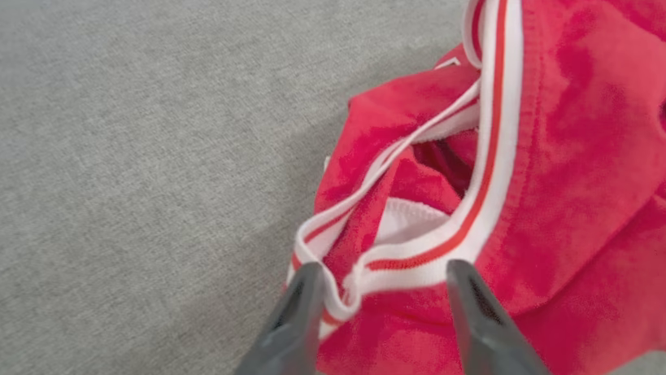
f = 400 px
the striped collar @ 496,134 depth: 0.131 m
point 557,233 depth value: 0.116 m
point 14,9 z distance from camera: 0.247 m
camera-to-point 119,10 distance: 0.251 m
